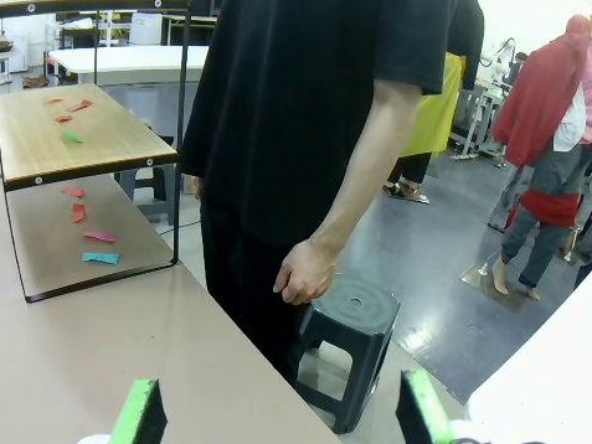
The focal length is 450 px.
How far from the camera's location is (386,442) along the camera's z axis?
1.36 meters

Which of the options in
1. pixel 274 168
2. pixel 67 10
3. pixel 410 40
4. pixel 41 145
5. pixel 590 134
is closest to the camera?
pixel 67 10

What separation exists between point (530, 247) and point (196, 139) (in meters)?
2.80

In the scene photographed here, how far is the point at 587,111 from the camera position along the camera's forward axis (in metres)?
1.83

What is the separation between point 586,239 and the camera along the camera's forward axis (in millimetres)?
2934

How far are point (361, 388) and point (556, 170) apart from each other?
1.54 metres

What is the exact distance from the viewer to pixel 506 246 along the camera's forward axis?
2.30 metres

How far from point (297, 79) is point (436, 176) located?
3506 mm

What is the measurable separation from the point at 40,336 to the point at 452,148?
4.96 m

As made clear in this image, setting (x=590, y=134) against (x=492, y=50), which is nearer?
(x=590, y=134)

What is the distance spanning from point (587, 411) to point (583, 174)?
76.47 inches

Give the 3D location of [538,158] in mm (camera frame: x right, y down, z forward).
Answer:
(1264, -352, 2086)

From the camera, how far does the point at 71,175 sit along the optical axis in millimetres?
435

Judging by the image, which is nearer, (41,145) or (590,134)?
(41,145)

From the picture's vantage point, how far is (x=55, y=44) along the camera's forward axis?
498.6 cm

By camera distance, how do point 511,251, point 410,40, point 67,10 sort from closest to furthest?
point 67,10 < point 410,40 < point 511,251

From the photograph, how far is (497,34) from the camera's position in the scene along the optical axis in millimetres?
4853

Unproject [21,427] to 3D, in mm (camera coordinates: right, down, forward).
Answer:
(-249, 184, 321)

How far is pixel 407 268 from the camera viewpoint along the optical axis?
2396 millimetres

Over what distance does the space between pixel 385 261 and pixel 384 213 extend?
617mm

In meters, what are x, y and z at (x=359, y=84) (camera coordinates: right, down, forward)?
(0.091, -0.196, 0.613)

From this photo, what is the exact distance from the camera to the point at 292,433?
387 millimetres

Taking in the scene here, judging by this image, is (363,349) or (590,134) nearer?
(363,349)
